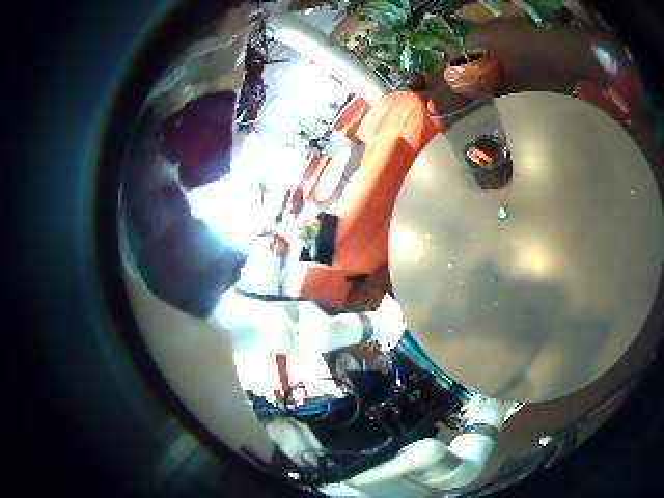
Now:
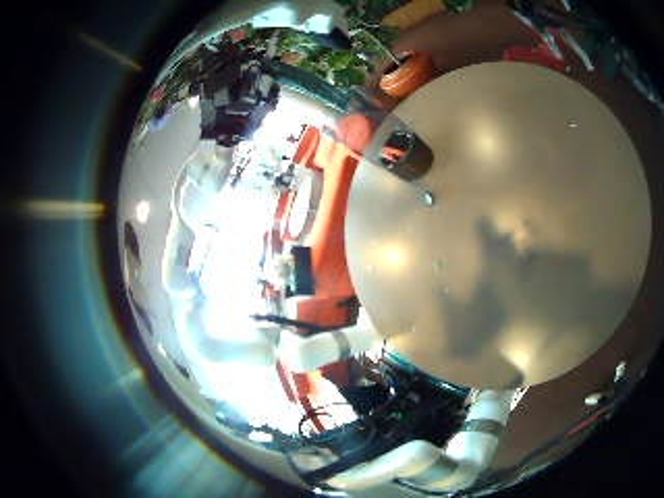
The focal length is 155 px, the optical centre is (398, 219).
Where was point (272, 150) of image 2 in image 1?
[313, 112]
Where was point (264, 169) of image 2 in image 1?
[301, 128]
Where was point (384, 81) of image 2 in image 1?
[449, 73]
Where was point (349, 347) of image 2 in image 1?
[371, 333]
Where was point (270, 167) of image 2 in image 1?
[307, 127]
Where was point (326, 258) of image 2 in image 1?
[352, 232]
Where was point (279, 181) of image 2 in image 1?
[313, 143]
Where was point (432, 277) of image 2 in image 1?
[484, 288]
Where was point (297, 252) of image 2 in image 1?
[324, 219]
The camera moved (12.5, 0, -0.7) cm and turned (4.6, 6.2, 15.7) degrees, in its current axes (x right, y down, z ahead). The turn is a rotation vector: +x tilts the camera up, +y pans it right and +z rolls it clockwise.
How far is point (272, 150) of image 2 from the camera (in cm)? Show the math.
Same point in image 1: (313, 112)
Lens distortion: too large to triangulate
Depth ~ 397.0 cm
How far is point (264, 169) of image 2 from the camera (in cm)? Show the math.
Same point in image 1: (301, 128)
Lens distortion: too large to triangulate
Depth ~ 394.5 cm
